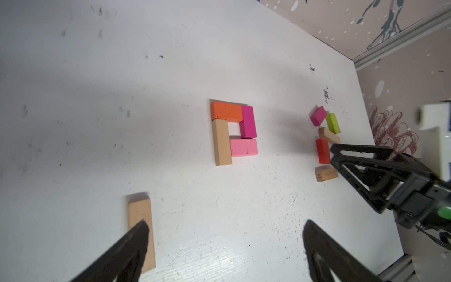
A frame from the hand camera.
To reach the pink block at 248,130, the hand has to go right.
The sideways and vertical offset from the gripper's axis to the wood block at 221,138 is 5 millimeters to the left and 35 millimeters down.
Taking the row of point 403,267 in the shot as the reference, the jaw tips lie above it.
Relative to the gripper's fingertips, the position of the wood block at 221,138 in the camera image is higher.
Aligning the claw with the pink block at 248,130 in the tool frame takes 45 millimeters to the right and 37 millimeters down.
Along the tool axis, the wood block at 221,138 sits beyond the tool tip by 179 millimeters.
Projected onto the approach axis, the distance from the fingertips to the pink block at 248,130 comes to 213 millimeters.
